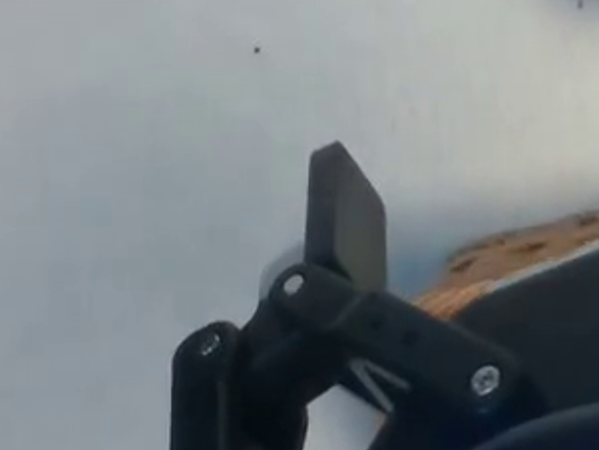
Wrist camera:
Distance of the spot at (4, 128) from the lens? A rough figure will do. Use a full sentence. The spot at (4, 128) appears at a camera distance of 0.46 m.
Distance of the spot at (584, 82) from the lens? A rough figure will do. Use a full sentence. The spot at (584, 82) appears at a camera distance of 0.43 m.
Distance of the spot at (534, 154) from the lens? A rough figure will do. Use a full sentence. The spot at (534, 154) appears at a camera distance of 0.44 m.
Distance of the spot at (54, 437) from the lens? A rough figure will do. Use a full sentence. The spot at (54, 437) appears at a camera distance of 0.55 m.
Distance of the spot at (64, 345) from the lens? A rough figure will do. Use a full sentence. The spot at (64, 345) appears at a camera distance of 0.52 m.
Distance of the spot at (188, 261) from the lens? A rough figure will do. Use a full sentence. The spot at (188, 261) appears at a camera distance of 0.49 m.
